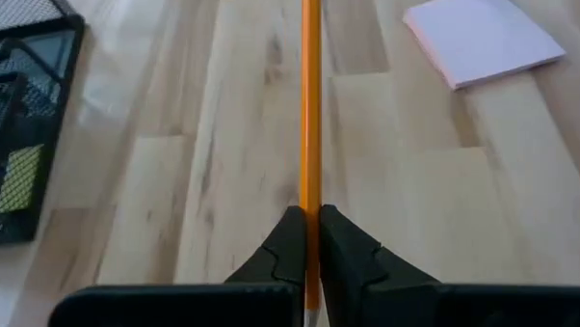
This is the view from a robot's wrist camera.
Query: Relative to the camera, is the surface at column 191, row 240 nearer than the surface at column 162, row 107? Return a boolean.
Result: true
Query: Would you say the surface at column 334, row 20 is behind the surface at column 549, row 297, depth-wise, from the camera's view? Return a boolean.
Result: true
Query: Can you tell how far the surface at column 112, row 31 is from the camera? A rough figure will do.
Result: roughly 27 cm
Query: How far into the scene is the surface at column 96, row 196, counting from the camera? A rough figure will do.
Result: roughly 20 cm
Query: Tell me the distance between the surface at column 549, row 297 and the surface at column 112, row 31. A rough figure will do.
Result: roughly 33 cm
Query: From this vantage point, how far off is the surface at column 536, row 88? A rough figure will do.
Result: roughly 20 cm
